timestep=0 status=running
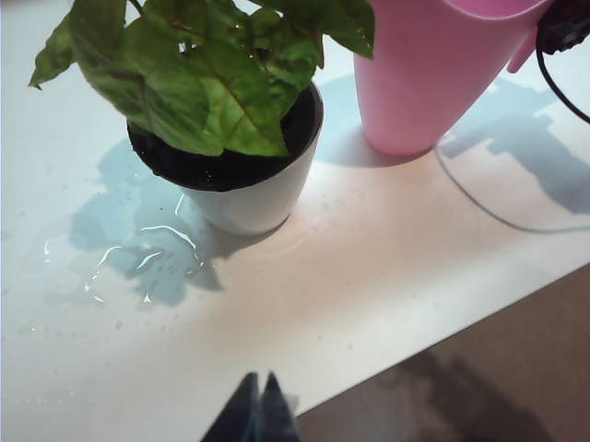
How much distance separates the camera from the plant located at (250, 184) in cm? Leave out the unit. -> 27.7
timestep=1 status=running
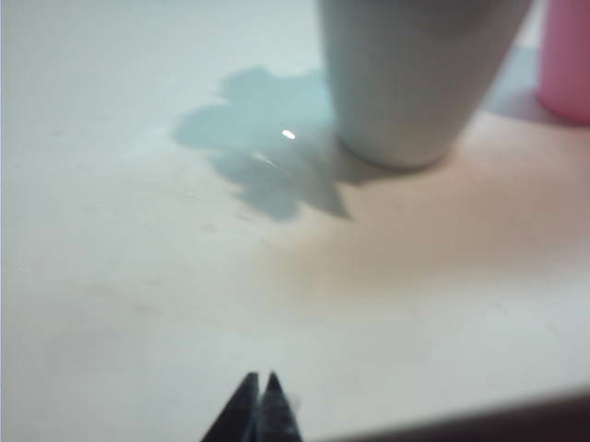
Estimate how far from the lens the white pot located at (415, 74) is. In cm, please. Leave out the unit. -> 22.4
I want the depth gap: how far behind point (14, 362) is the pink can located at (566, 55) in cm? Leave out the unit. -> 11.3
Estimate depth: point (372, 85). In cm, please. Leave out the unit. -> 23.9
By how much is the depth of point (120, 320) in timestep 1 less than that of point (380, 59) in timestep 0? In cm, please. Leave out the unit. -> 11.6
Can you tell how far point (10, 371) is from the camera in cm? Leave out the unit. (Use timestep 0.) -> 33.3
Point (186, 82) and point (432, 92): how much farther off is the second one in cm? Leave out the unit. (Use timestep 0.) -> 17.7
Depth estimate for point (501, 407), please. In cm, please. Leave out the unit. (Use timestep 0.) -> 34.1
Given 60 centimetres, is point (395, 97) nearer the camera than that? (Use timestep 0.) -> yes
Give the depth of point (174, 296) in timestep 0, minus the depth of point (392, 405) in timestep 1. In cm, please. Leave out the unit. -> 18.0
